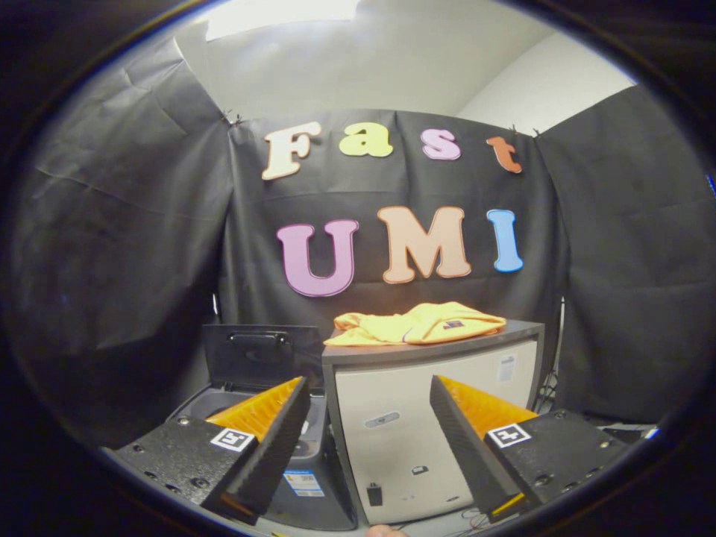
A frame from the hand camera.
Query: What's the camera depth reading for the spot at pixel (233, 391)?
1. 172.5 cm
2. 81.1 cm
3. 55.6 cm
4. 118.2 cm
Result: 3
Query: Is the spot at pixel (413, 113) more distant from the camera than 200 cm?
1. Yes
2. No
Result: 2
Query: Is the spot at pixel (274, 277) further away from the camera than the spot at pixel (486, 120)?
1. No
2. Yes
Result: 1
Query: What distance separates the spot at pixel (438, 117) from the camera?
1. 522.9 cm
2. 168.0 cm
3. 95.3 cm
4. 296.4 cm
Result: 3
